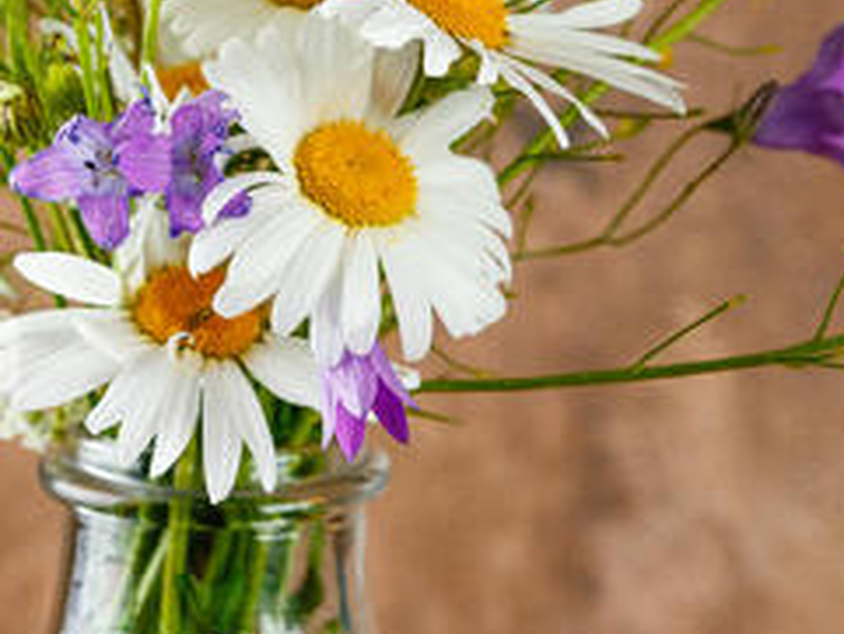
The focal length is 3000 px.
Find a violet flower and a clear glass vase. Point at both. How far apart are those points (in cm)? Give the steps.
Violet flower: at (824, 113), depth ≈ 49.5 cm
Clear glass vase: at (215, 579), depth ≈ 46.0 cm
Offset in the image plane ≈ 11.9 cm
Depth offset = 49.5 - 46.0 = 3.5 cm
Straight-line distance = √(offset in the image plane² + depth offset²) = √(11.9² + 3.5²) = 12.4 cm
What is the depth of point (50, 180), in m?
0.409
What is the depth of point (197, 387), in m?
0.429
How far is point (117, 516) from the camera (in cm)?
46.0
